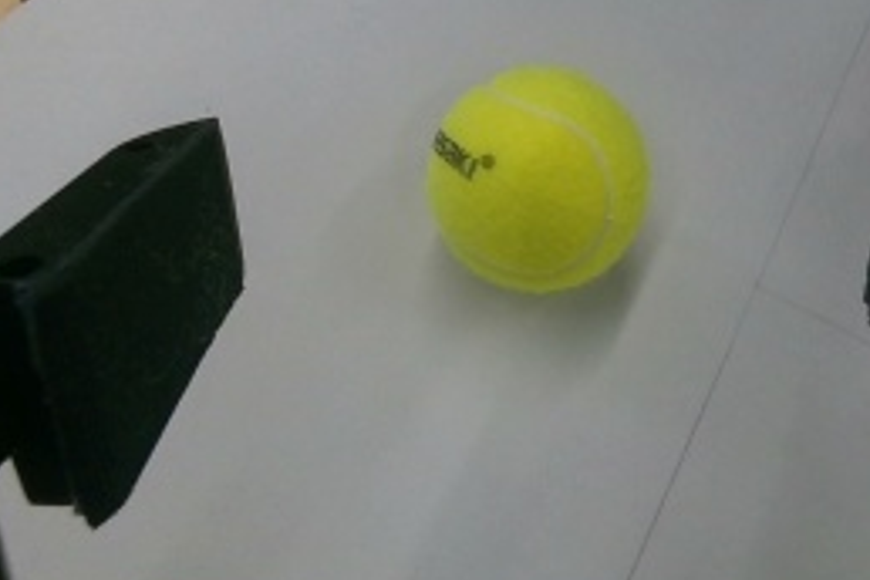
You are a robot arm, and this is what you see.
the tennis ball at (537, 180) width estimate (mm):
62
